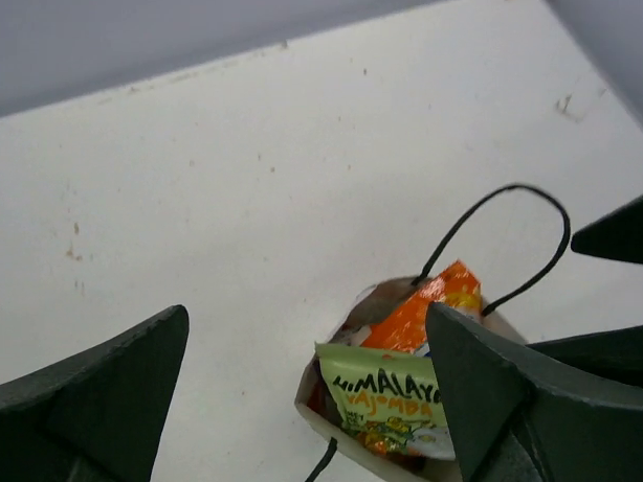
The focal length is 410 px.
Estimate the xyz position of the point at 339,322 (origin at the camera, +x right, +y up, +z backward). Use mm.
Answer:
(22, -96, -478)

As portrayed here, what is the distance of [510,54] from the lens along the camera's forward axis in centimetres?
63.3

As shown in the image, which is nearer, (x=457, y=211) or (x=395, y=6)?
(x=457, y=211)

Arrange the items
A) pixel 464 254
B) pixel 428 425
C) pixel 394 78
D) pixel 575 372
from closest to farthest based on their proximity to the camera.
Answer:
pixel 575 372 → pixel 428 425 → pixel 464 254 → pixel 394 78

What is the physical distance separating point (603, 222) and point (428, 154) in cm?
37.2

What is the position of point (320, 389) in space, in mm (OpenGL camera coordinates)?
(0, -99, -272)

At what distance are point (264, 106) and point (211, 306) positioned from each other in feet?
0.96

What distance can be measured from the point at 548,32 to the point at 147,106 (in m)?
0.64

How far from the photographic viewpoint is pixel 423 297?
10.73 inches

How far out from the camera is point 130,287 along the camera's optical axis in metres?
0.48

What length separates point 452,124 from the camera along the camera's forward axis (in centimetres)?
58.0

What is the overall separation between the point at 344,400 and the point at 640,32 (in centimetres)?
71.7

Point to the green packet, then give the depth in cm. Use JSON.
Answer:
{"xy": [392, 397], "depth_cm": 24.9}

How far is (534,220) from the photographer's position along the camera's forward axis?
53.0 centimetres

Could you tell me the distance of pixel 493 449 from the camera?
9.2cm

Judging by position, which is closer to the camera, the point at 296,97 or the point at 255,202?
the point at 255,202

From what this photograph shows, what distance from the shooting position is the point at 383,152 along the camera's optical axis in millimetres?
561

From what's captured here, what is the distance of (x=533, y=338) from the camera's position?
0.47 metres
